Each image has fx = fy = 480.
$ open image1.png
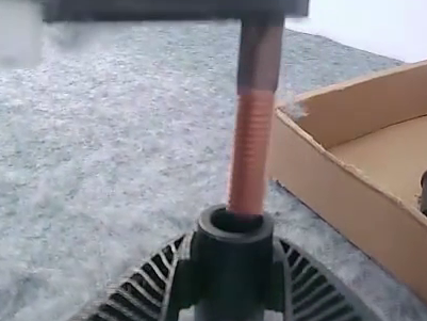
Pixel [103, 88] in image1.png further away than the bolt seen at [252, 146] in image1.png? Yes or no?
yes

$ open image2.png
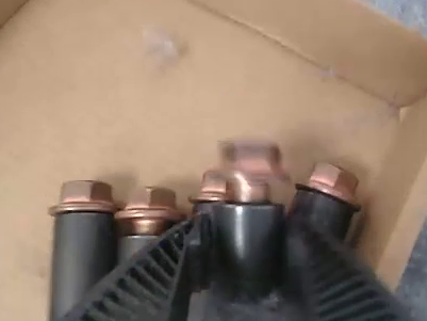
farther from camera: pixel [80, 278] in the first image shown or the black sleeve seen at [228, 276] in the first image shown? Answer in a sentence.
Of pixel [80, 278] in the first image shown and the black sleeve seen at [228, 276] in the first image shown, the one sitting further away is pixel [80, 278] in the first image shown.

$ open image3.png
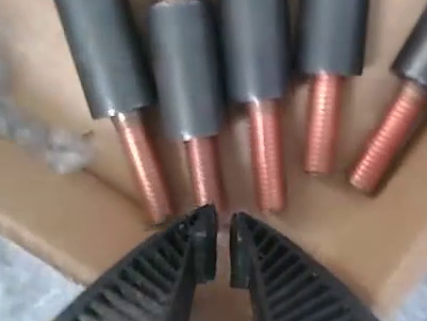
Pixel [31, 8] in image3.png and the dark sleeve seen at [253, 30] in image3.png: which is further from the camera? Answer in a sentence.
Between pixel [31, 8] in image3.png and the dark sleeve seen at [253, 30] in image3.png, the greater distance from the camera belongs to pixel [31, 8] in image3.png.

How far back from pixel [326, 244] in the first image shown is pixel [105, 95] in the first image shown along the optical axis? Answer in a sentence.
Pixel [105, 95] in the first image shown sits deeper in the scene than pixel [326, 244] in the first image shown, by 12.3 cm.

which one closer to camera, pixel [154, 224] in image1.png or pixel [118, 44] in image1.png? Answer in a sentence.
In the comparison between pixel [154, 224] in image1.png and pixel [118, 44] in image1.png, the closer to the camera is pixel [154, 224] in image1.png.

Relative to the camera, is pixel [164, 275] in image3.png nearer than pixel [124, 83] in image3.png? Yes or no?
yes

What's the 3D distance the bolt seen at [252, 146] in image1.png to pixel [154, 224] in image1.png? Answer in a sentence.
A string stretched from the bolt seen at [252, 146] in image1.png to pixel [154, 224] in image1.png would measure 12.5 cm.

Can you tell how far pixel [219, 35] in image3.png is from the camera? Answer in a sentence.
From where the picture was taken, pixel [219, 35] in image3.png is about 14.4 cm away.

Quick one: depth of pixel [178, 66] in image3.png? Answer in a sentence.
From the lens, pixel [178, 66] in image3.png is about 13.8 cm away.

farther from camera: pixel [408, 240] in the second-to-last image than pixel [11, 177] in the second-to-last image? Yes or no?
no

